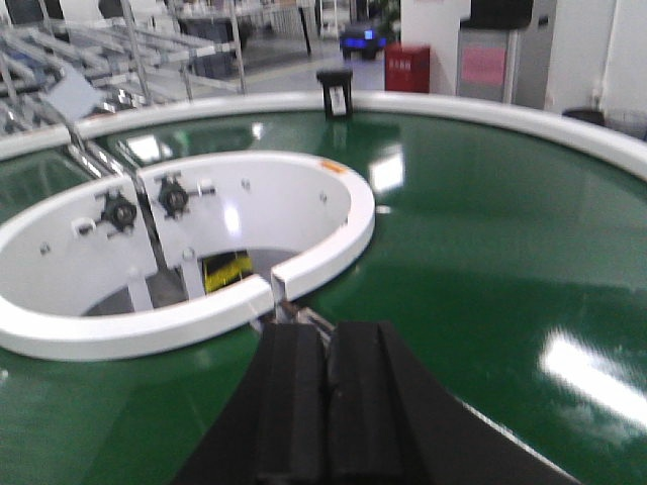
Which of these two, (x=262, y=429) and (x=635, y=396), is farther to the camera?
(x=635, y=396)

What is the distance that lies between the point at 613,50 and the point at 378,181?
259.3cm

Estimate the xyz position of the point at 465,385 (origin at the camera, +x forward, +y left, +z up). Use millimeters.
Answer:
(519, -146, -165)

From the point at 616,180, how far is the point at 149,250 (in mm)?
934

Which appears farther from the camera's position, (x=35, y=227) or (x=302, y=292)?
(x=35, y=227)

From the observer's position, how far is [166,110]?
151.7 centimetres

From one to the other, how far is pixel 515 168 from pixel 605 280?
1.298 ft

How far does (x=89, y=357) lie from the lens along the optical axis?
1.910 feet

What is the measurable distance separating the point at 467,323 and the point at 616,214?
15.30 inches

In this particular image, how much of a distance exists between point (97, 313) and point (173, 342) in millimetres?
507

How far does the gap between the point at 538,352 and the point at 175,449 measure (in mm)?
390

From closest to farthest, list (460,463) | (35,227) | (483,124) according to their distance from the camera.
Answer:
1. (460,463)
2. (35,227)
3. (483,124)

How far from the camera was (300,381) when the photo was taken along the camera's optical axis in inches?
3.78

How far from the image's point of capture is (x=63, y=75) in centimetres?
175.1

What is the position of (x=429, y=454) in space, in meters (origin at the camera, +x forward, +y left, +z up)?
(0.074, -0.015, -0.034)

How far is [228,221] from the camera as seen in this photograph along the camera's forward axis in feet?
3.703

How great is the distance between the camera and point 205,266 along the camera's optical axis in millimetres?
1182

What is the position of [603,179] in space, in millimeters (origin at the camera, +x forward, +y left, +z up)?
(926, -514, 87)

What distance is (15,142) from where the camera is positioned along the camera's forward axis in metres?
1.320

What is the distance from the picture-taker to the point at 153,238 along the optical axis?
1.076 m

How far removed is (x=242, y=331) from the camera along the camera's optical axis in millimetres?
618

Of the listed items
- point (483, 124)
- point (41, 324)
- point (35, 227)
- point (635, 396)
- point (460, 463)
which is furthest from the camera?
point (483, 124)

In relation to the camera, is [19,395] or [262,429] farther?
[19,395]
